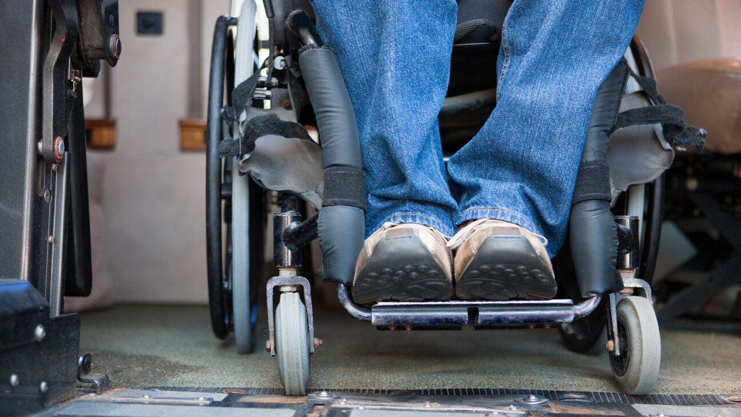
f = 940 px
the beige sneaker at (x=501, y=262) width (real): 4 in
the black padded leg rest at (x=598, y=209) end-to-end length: 12 in
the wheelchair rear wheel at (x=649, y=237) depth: 57 in
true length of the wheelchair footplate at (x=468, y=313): 12 in
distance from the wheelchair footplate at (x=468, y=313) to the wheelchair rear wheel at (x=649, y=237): 17 in
